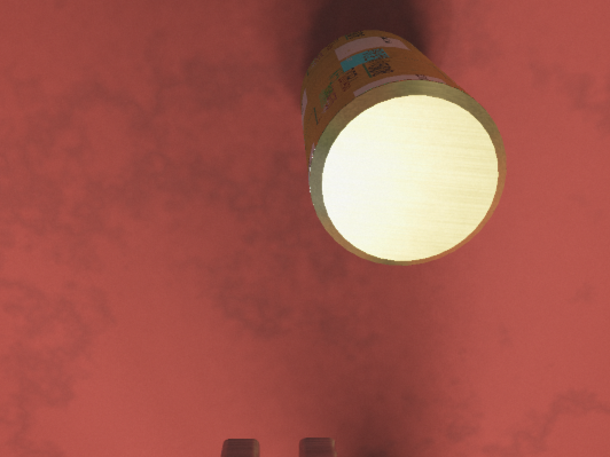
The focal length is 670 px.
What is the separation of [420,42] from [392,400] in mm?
213

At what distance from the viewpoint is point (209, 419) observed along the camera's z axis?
1.352ft

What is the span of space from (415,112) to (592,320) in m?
0.239

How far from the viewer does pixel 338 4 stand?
31.4cm

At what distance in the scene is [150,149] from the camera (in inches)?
13.37

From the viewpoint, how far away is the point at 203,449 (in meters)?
0.422

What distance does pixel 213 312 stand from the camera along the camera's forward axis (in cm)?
38.1

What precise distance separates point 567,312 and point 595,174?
0.084 metres

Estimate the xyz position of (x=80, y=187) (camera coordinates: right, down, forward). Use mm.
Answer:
(-118, -22, 347)

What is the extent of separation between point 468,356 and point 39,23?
0.295m

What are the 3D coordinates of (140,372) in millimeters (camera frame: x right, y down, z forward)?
(-98, 86, 396)

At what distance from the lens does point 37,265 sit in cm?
36.5

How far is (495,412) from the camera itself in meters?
0.417

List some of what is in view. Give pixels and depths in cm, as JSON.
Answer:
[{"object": "can", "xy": [397, 151], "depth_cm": 21.7}]

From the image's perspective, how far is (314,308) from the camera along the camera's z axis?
38.2 centimetres
